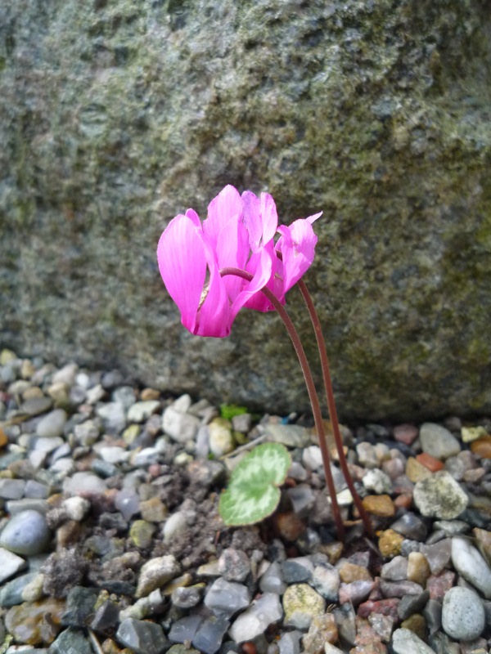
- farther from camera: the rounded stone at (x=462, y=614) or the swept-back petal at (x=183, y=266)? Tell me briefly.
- Probably the rounded stone.
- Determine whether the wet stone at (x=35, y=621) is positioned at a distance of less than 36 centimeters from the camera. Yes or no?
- Yes
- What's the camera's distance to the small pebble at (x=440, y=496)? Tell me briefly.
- Close to 25.9 centimeters.
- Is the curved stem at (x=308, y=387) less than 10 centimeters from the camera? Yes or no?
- No
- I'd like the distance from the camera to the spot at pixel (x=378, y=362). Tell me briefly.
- Depth: 28.1 centimeters.
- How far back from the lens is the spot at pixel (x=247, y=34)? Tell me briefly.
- Its depth is about 25.3 centimeters.
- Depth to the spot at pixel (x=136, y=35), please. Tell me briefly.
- It's roughly 27.4 centimeters from the lens.
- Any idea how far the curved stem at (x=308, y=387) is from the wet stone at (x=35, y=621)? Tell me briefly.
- It comes to 9.3 centimeters.
